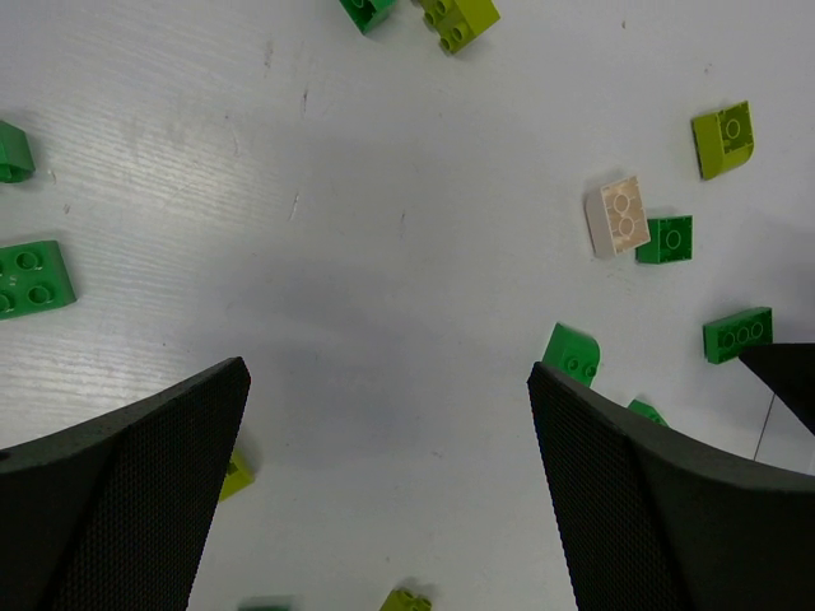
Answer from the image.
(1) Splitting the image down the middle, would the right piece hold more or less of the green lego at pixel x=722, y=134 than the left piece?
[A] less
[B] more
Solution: B
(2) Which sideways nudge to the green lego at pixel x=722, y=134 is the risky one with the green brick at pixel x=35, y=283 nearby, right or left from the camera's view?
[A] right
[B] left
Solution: B
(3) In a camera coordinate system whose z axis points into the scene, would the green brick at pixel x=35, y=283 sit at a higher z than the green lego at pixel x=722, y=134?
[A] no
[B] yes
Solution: A
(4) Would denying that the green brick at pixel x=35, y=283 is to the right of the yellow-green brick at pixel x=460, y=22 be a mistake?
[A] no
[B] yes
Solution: A
